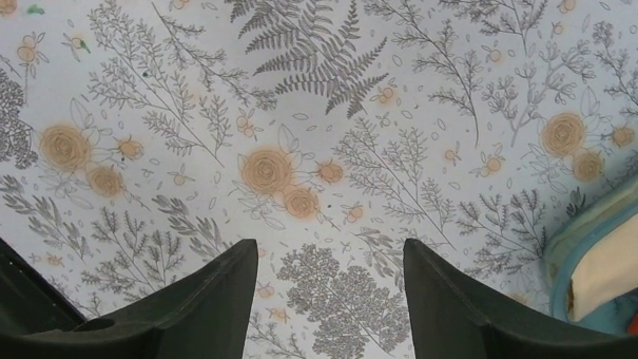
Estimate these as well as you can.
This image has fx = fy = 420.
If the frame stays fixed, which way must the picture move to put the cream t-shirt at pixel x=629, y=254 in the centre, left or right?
left
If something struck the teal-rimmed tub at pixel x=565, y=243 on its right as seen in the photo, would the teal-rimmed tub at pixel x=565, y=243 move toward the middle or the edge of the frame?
the middle
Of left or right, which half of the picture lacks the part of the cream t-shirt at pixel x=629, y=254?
left
